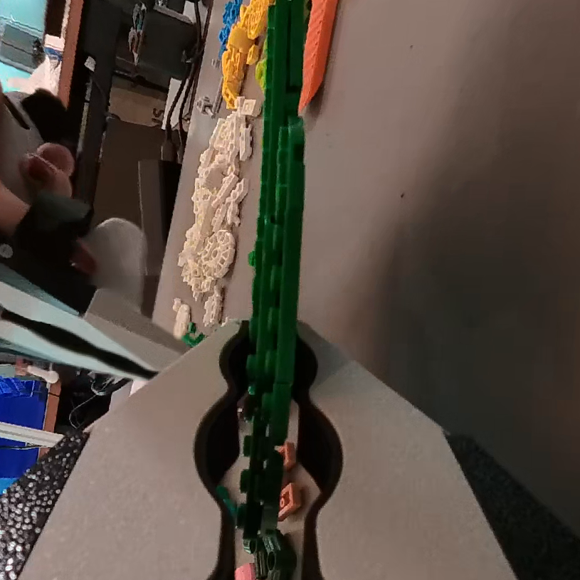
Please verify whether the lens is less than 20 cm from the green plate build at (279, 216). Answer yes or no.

yes

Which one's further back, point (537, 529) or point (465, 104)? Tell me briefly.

I think point (465, 104).

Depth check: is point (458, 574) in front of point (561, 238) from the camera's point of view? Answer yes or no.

yes

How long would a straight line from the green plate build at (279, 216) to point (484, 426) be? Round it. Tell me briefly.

I'd say 6 cm.

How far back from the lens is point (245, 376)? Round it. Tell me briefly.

The depth is 12 cm.

